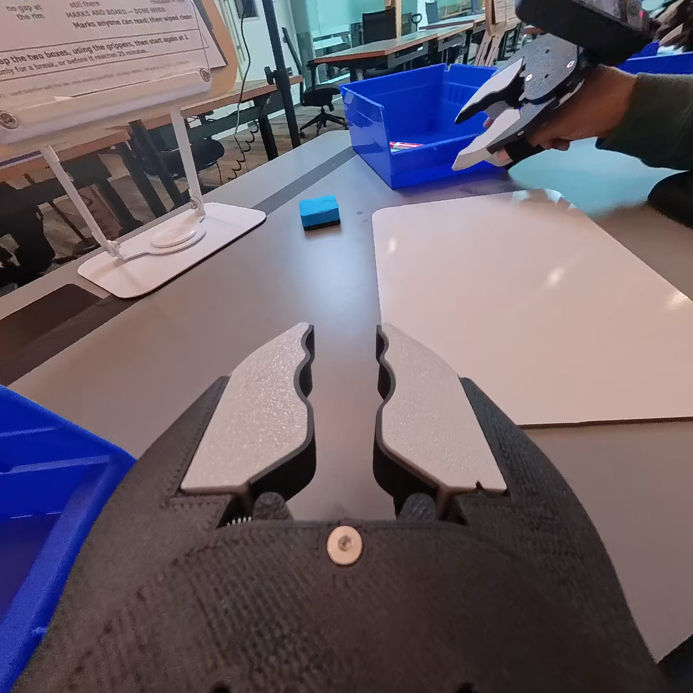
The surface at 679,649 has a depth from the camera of 10.8 cm.
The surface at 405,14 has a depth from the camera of 425.8 cm.
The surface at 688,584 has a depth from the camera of 12.0 cm.
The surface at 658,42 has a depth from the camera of 63.6 cm.
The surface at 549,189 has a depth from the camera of 36.9 cm.
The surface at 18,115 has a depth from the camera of 22.5 cm.
